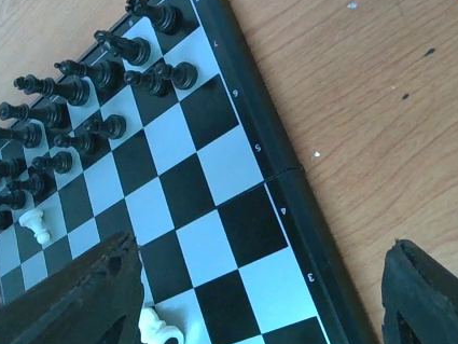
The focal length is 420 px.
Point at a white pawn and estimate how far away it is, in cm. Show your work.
Location: (31, 220)
Edge pixels: (29, 211), (39, 243)
Span in the image = √((39 − 29)² + (243 − 211)²) = 34 px
Actual span ≈ 2.3 cm
Depth = focal length × actual span / span in the image = 420 × 2.3 / 34 = 28.4 cm
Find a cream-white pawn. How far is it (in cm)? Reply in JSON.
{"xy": [164, 339], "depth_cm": 21.2}
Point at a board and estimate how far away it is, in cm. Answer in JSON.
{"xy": [202, 178], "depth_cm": 22.7}
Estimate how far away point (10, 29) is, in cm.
38.8
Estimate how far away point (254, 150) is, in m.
0.21
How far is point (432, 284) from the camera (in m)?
0.07
